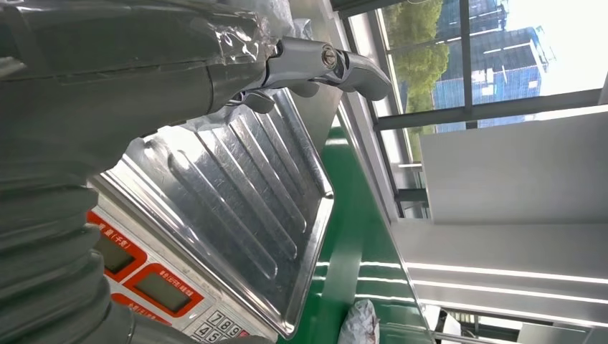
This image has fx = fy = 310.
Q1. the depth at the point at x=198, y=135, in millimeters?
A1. 270 mm

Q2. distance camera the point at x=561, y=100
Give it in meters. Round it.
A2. 2.35 m

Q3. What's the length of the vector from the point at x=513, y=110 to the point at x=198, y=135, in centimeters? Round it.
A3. 291 cm

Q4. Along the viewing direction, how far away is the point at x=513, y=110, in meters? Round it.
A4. 2.51 m

